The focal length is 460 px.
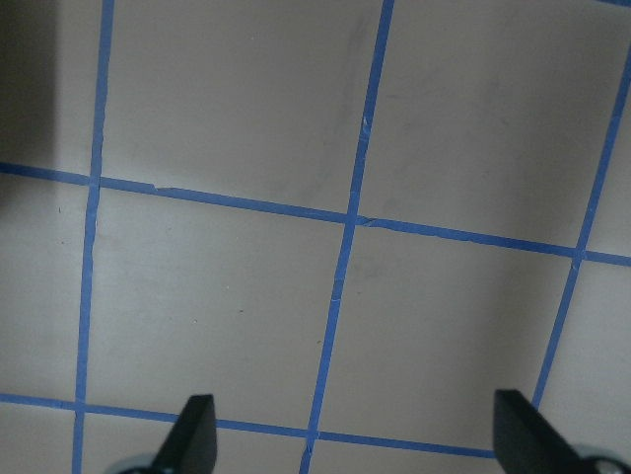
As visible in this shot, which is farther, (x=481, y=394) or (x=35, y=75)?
(x=481, y=394)

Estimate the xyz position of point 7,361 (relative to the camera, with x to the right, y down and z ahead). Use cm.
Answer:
(-31.9, 12.8, 46.9)

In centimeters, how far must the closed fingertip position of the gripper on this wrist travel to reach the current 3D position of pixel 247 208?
31.2

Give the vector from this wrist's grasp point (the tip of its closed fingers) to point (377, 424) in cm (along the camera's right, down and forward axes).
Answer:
(5.4, 14.9, 34.7)

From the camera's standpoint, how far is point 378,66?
0.428 m

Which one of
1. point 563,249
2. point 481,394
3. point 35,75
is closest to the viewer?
point 35,75

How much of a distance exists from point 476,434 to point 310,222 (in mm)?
308

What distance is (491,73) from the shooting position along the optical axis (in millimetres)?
435

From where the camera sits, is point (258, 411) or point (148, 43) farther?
point (258, 411)

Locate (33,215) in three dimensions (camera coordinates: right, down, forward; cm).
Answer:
(-27.3, -2.0, 44.0)

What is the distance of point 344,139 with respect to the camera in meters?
0.441

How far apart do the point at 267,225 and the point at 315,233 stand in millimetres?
48

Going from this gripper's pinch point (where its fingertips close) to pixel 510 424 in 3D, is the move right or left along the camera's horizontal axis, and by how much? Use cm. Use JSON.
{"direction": "right", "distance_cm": 4.4}

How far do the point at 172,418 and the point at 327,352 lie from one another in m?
0.183

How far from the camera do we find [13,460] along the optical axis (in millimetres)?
493

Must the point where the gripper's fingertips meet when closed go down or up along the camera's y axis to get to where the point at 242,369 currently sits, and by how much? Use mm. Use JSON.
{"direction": "down", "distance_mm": 83}

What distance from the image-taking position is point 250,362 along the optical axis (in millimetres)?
484

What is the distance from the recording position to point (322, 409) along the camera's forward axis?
499mm

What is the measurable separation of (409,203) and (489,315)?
15.0 cm

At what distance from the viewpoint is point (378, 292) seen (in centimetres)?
47.5

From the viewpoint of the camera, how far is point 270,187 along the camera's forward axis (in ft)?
1.465

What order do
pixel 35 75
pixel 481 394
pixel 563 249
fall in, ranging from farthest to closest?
1. pixel 481 394
2. pixel 563 249
3. pixel 35 75

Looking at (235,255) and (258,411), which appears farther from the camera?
(258,411)

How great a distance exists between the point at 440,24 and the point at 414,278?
24.5 cm

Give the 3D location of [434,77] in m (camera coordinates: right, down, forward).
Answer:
(0.110, -0.150, 0.433)

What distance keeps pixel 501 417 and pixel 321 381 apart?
14.60 inches

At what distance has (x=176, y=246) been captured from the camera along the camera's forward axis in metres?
0.454
